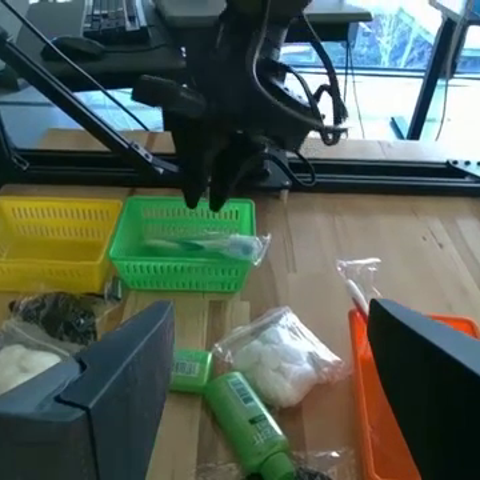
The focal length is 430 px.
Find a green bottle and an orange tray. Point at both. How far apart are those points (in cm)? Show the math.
Green bottle: at (248, 426), depth ≈ 32.9 cm
Orange tray: at (387, 459), depth ≈ 33.5 cm
Offset in the image plane ≈ 11.3 cm
Depth offset = 33.5 - 32.9 = 0.6 cm
Total distance = sqrt(offset in the image plane^2 + depth offset^2) = sqrt(11.3^2 + 0.6^2) = 11.3 cm
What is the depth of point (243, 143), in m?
0.40
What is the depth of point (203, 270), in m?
0.45
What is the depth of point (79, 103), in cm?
56.0
